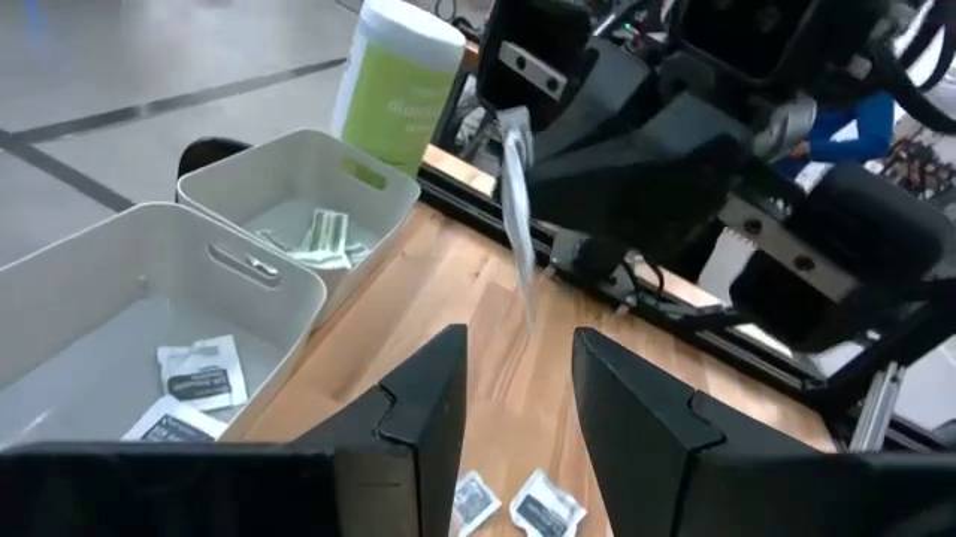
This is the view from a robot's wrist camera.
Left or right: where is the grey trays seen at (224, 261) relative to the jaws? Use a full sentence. The side of the gripper that the grey trays seen at (224, 261) is on is the left.
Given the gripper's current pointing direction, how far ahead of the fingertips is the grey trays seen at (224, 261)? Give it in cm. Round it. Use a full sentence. Along the gripper's pointing direction, the grey trays seen at (224, 261) lie ahead of the fingertips by 23 cm.
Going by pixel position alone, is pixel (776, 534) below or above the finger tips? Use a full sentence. In the picture, pixel (776, 534) is below the finger tips.
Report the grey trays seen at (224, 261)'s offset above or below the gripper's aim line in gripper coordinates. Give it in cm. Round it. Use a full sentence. In gripper coordinates, the vertical correction needed to align with the grey trays seen at (224, 261) is 5 cm down.
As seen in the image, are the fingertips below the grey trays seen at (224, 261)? Yes.
